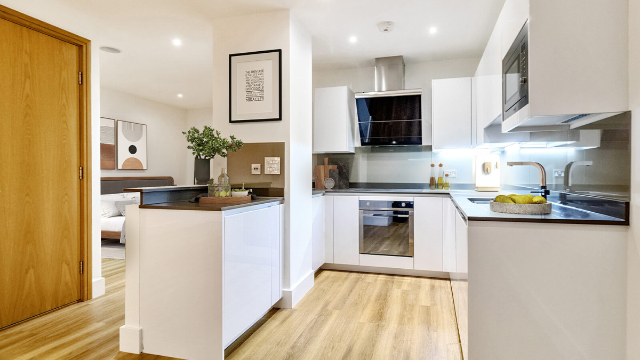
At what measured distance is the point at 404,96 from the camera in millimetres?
3842

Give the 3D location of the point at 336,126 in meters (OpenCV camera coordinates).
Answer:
(0.19, -0.59, 3.94)

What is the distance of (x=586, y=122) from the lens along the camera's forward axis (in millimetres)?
1765

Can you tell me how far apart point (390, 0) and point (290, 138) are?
126 centimetres

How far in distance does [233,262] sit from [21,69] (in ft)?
6.95

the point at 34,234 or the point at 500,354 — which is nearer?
the point at 500,354

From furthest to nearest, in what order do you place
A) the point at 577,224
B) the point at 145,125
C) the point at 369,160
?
1. the point at 145,125
2. the point at 369,160
3. the point at 577,224

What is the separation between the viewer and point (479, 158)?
358 centimetres

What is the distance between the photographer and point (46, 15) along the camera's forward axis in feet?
8.69

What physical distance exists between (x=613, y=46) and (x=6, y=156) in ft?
11.5

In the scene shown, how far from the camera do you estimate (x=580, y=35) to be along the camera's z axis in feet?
4.87

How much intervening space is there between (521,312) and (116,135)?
5.97 m

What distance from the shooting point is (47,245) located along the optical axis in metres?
2.69

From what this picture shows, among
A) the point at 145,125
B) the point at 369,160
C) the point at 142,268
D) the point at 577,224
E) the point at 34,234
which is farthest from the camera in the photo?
the point at 145,125

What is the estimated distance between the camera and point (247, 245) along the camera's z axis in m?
2.17

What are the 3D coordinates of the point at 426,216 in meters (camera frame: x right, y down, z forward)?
(1.05, 0.36, 3.47)

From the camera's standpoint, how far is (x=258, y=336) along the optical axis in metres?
2.27

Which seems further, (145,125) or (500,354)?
(145,125)

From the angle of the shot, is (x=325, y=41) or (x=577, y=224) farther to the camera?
(x=325, y=41)

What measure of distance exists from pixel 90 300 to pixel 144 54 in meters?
2.51

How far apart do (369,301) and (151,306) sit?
1.63m

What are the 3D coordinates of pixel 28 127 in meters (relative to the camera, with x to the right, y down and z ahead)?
(-2.10, -0.38, 2.56)

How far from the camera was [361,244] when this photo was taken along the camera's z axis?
3.68m
